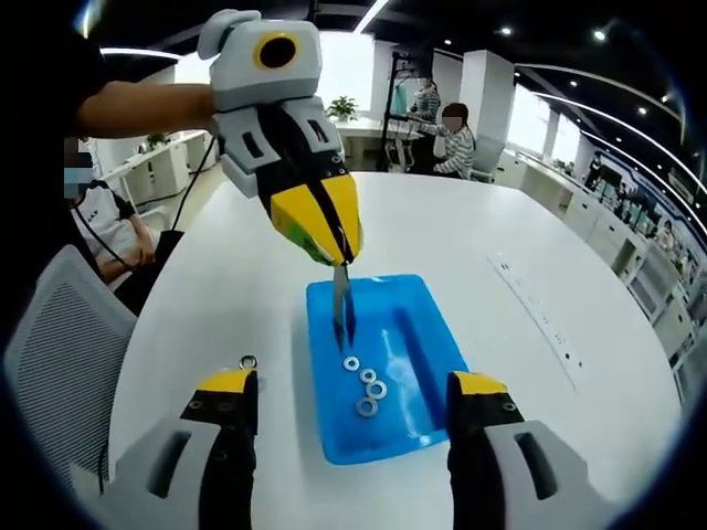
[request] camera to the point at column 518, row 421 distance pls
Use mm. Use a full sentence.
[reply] Along the camera's viewing axis, the point at column 518, row 421 is 75mm out.
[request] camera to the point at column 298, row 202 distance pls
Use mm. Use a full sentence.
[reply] Along the camera's viewing axis, the point at column 298, row 202 is 113mm out.
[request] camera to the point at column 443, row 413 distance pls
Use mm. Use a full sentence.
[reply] Along the camera's viewing axis, the point at column 443, row 413 is 174mm out.
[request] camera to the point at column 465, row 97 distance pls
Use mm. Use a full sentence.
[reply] Along the camera's viewing axis, the point at column 465, row 97 is 2917mm out.
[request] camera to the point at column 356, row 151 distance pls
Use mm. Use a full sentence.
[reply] Along the camera's viewing axis, the point at column 356, row 151 is 2560mm out.
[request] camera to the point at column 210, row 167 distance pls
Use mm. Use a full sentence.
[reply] Along the camera's viewing axis, the point at column 210, row 167 is 3181mm out.
